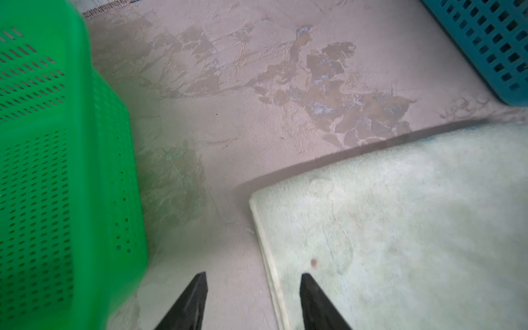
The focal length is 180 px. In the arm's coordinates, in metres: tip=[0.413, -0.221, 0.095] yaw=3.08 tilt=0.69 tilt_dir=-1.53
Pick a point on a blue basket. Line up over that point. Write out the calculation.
Blue basket: pixel (472, 29)
Spot straight below the gripper: (259, 237)
Offset right in the picture ~ 0.215 m
Offset up in the picture ~ 0.185 m
Picture right, in the arm's axes = (cos(yaw), sin(yaw)) = (cos(3.08), sin(3.08)) = (-0.998, 0.062)
Picture up, in the arm's axes = (-sin(yaw), cos(yaw)) = (-0.062, -0.998)
Move = offset right * picture right + offset up * picture up = 0.215 * (-0.998, 0.062) + 0.185 * (-0.062, -0.998) = (-0.226, -0.171) m
Goal = tip + move = (0.413, -0.221) + (-0.226, -0.171) = (0.187, -0.392) m
Length of the move = sqrt((-0.226)**2 + (-0.171)**2) = 0.283 m
Lined up before the move (within 0.02 m)? 0.283 >= 0.02, so no
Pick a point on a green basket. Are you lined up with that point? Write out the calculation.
Green basket: pixel (76, 210)
Spot straight below the gripper: (259, 237)
Offset right in the picture ~ -0.085 m
Offset up in the picture ~ 0.027 m
Picture right, in the arm's axes = (cos(yaw), sin(yaw)) = (cos(3.08), sin(3.08)) = (-0.998, 0.062)
Picture up, in the arm's axes = (-sin(yaw), cos(yaw)) = (-0.062, -0.998)
Move = offset right * picture right + offset up * picture up = -0.085 * (-0.998, 0.062) + 0.027 * (-0.062, -0.998) = (0.083, -0.032) m
Goal = tip + move = (0.413, -0.221) + (0.083, -0.032) = (0.496, -0.253) m
Length of the move = sqrt(0.083**2 + (-0.032)**2) = 0.089 m
Lined up (within 0.02 m)? 0.089 >= 0.02, so no
